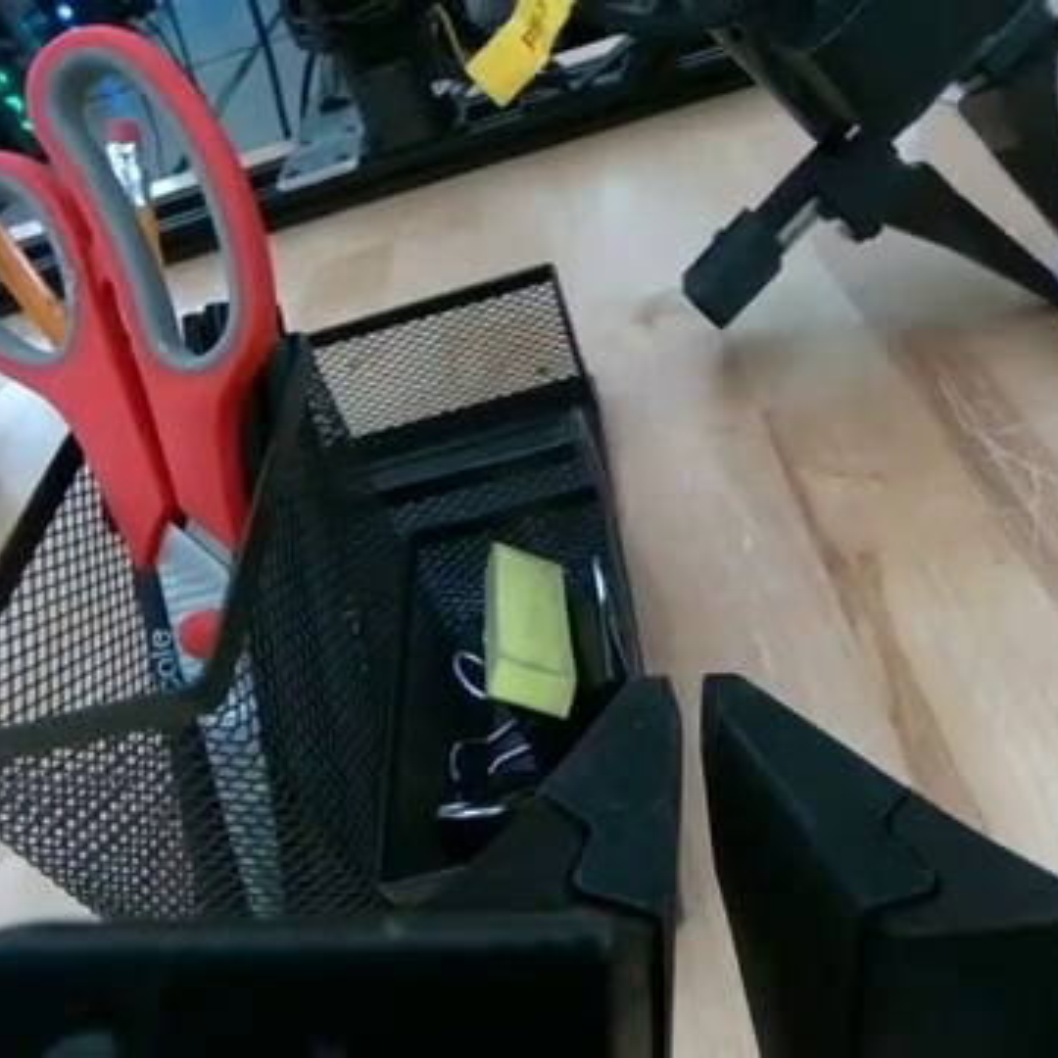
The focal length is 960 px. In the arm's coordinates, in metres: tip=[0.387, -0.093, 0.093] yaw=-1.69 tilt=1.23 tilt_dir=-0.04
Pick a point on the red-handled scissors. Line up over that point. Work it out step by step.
Red-handled scissors: pixel (127, 327)
Spot straight below the gripper: (768, 1055)
Gap right in the image ≈ -0.096 m
Gap up in the image ≈ 0.093 m
Image right, in the arm's axes = (cos(yaw), sin(yaw)) = (cos(-1.69), sin(-1.69)) = (-0.119, -0.993)
Image up, in the arm's axes = (-sin(yaw), cos(yaw)) = (0.993, -0.119)
Move = gap right × image right + gap up × image up = -0.096 × (-0.119, -0.993) + 0.093 × (0.993, -0.119) = (0.104, 0.084) m
Target = tip + move = (0.387, -0.093) + (0.104, 0.084) = (0.491, -0.009) m
Length of the move = √(0.104² + 0.084²) = 0.134 m
Lined up already (within 0.02 m)? 0.134 ≥ 0.02, so no
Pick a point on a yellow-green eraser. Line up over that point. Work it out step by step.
Yellow-green eraser: pixel (530, 624)
Spot straight below the gripper: (768, 1055)
Gap right in the image ≈ -0.040 m
Gap up in the image ≈ 0.088 m
Image right, in the arm's axes = (cos(yaw), sin(yaw)) = (cos(-1.69), sin(-1.69)) = (-0.119, -0.993)
Image up, in the arm's axes = (-sin(yaw), cos(yaw)) = (0.993, -0.119)
Move = gap right × image right + gap up × image up = -0.040 × (-0.119, -0.993) + 0.088 × (0.993, -0.119) = (0.092, 0.029) m
Target = tip + move = (0.387, -0.093) + (0.092, 0.029) = (0.479, -0.064) m
Length of the move = √(0.092² + 0.029²) = 0.096 m
Lined up already (within 0.02 m)? 0.096 ≥ 0.02, so no
